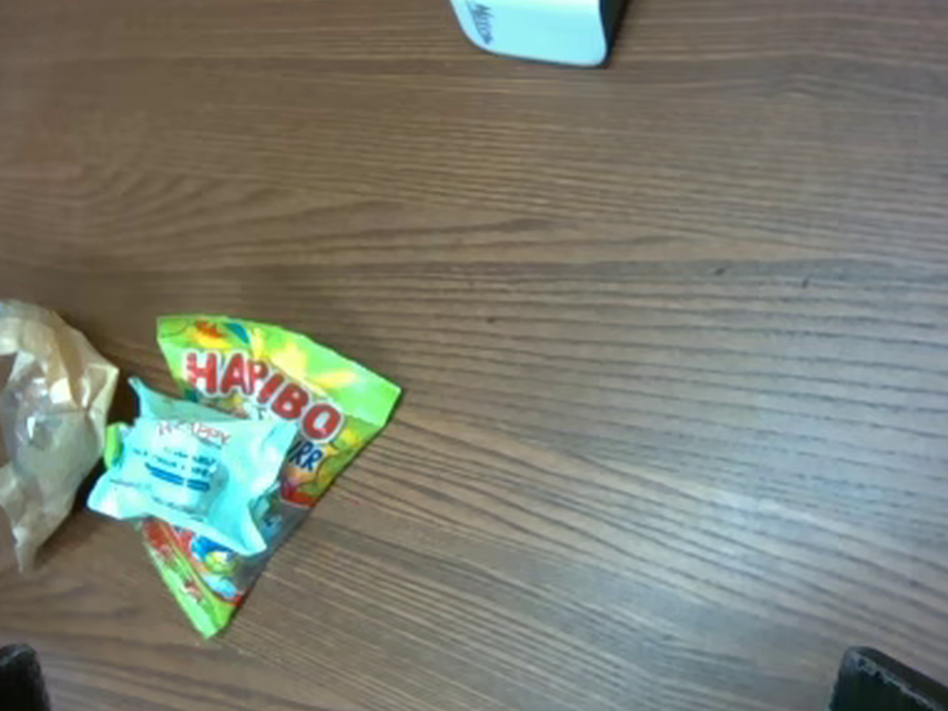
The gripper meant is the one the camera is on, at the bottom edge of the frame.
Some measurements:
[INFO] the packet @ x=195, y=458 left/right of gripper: Left.
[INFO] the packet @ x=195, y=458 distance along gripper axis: 29.1 cm.
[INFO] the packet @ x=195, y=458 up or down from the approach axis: Down.
